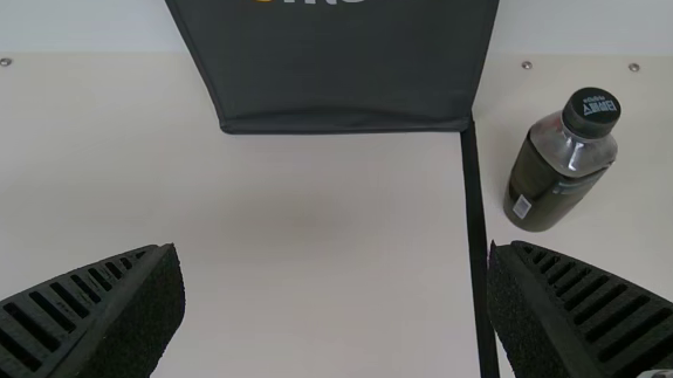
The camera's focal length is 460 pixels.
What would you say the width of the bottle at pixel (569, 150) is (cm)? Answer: 7.2 centimetres
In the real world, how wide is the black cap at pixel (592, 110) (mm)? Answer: 39 millimetres
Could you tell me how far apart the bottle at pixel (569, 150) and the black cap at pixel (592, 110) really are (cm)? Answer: 3.8 centimetres
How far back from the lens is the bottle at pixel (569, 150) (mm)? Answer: 380 millimetres
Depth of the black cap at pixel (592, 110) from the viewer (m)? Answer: 0.354 metres
